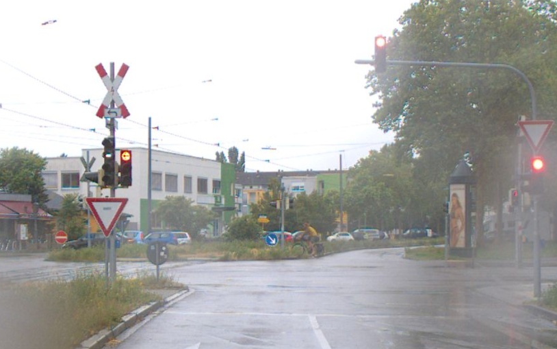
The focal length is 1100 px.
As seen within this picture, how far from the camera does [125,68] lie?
2601cm

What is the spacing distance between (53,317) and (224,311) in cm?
553

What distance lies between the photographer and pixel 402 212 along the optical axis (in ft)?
89.2

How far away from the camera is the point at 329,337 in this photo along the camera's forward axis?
16.6 meters

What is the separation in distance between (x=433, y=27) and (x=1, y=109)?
1995 inches

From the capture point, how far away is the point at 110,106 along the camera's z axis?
25.9 meters

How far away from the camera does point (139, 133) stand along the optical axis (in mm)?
26040

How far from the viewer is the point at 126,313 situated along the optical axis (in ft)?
60.1

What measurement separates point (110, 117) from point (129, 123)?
0.47 metres

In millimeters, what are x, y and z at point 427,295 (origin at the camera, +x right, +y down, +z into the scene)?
(3544, 2771, 26664)

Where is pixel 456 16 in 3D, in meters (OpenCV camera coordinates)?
(10.45, -8.89, 66.97)

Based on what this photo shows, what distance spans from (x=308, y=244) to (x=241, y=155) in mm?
37451

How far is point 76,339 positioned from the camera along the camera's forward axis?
1373 cm

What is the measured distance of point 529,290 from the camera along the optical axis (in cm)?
2827

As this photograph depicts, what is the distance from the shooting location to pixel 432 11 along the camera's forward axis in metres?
71.1

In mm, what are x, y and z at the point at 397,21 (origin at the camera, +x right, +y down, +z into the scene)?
(7679, -9434, 73467)
